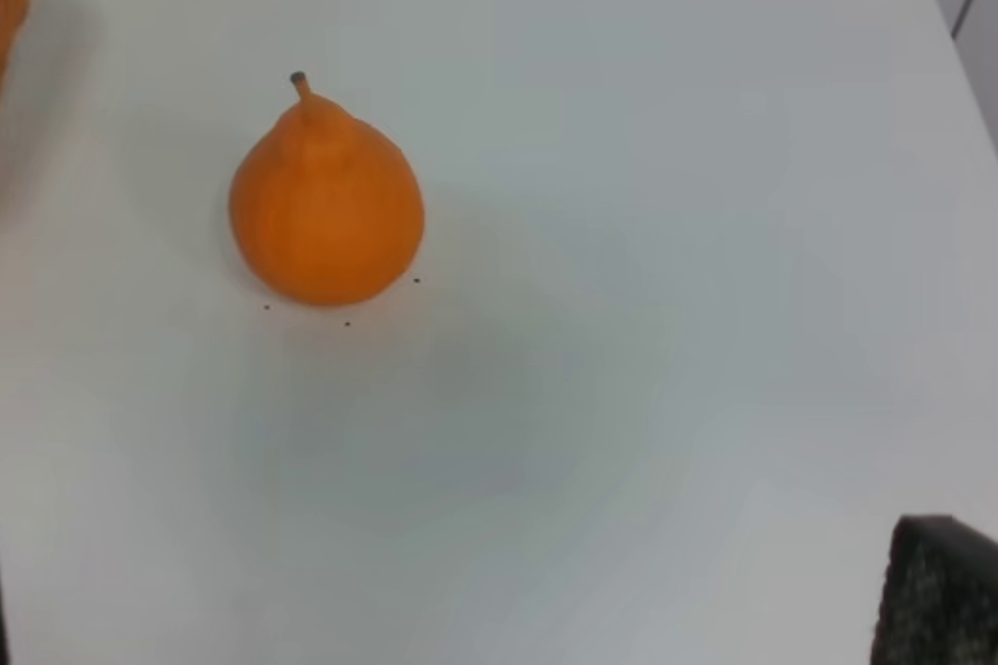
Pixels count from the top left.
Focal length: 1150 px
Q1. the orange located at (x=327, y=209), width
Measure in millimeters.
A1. Around 81 mm, I'd say.

